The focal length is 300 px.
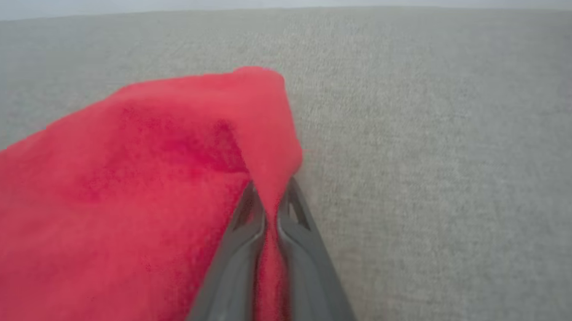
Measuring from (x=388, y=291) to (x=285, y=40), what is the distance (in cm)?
18.8

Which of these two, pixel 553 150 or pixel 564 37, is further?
pixel 564 37

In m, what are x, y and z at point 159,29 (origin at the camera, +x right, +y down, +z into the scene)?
(-0.110, -0.114, 0.266)

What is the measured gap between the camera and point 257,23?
25.9 cm

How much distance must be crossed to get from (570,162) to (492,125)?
0.035m

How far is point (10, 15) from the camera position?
516 mm

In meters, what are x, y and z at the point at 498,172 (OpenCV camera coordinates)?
(0.092, 0.005, 0.130)

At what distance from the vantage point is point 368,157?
14.1cm

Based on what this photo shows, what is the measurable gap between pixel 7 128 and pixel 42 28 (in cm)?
18.0

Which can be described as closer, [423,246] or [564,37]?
[423,246]

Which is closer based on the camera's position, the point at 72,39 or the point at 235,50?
the point at 235,50

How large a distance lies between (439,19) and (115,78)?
0.241 m

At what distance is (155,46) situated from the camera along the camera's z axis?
24.0 centimetres

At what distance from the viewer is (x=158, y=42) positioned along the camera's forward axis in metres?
0.246

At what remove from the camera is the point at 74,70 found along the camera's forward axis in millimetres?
225

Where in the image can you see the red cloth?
(92, 228)

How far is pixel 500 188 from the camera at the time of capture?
0.125m

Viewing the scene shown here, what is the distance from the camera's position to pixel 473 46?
19.9cm
